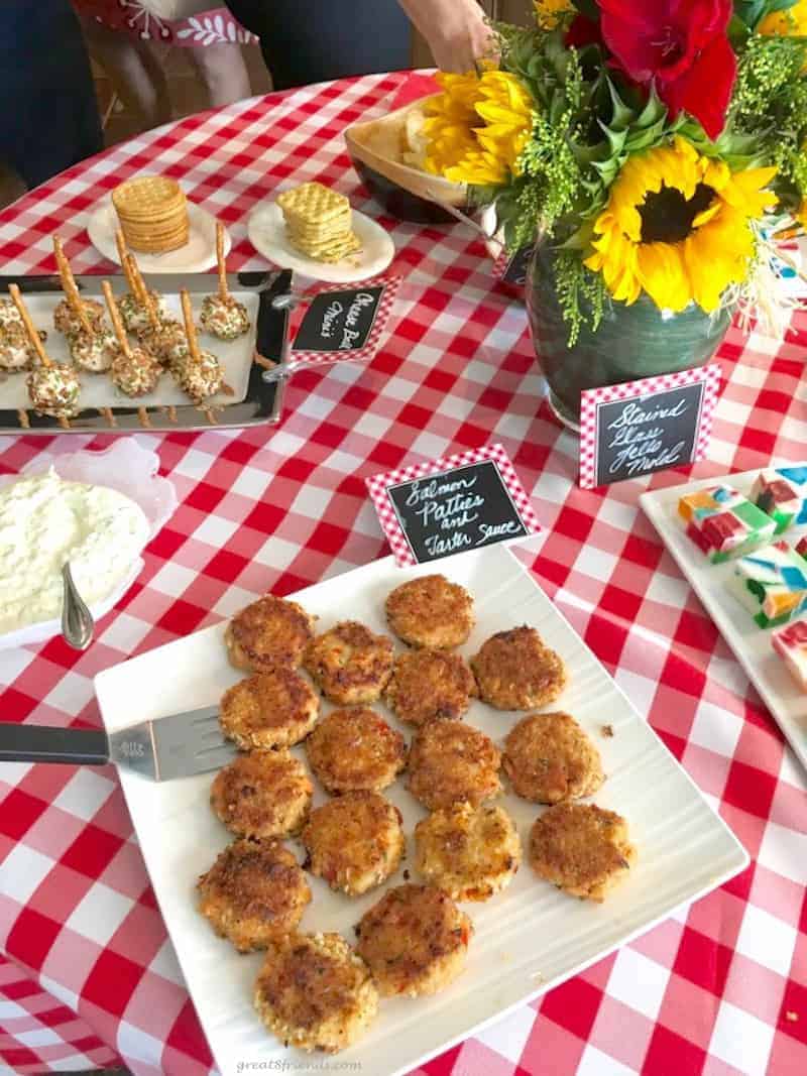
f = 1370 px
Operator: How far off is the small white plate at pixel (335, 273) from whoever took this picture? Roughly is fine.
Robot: 4 ft
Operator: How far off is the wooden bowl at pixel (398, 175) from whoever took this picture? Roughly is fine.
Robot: 4 ft
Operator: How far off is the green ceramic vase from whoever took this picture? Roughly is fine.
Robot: 3 ft
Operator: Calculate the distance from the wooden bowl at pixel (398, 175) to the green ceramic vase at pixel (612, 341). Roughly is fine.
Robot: 1 ft
